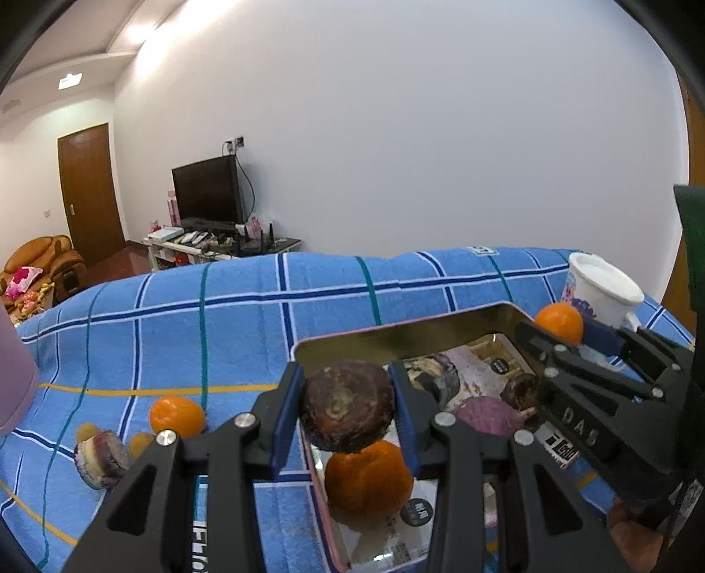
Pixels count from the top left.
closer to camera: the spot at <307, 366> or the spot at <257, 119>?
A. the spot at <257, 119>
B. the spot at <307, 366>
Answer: B
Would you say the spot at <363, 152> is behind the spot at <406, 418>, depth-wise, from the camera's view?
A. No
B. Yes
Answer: B
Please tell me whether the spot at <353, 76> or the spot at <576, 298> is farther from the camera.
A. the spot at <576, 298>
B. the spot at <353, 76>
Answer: B
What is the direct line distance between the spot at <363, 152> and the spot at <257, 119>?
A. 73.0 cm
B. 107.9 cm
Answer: A
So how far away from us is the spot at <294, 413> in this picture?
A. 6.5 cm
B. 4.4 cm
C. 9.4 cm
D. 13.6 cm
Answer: C
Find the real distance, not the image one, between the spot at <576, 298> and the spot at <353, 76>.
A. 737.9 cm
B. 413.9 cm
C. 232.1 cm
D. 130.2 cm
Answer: D
